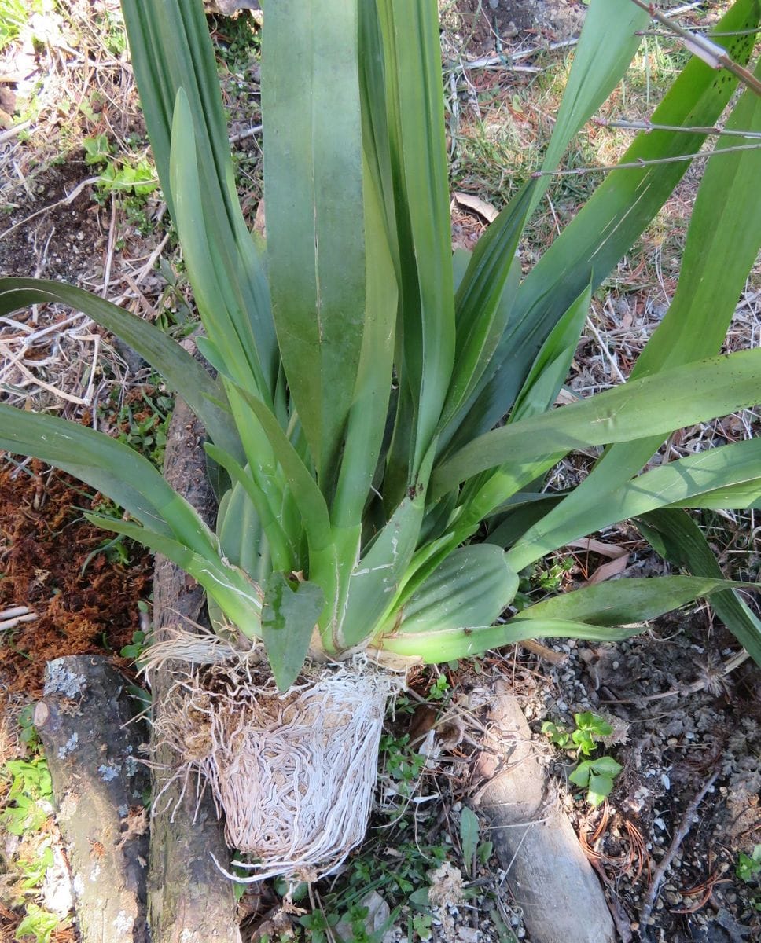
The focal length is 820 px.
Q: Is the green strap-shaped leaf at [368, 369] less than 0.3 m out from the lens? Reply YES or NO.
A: NO
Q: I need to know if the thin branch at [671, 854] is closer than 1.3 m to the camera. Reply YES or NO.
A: YES
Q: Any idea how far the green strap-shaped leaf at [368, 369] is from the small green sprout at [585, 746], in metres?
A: 0.312
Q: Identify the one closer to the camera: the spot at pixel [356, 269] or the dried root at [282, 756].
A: spot at pixel [356, 269]
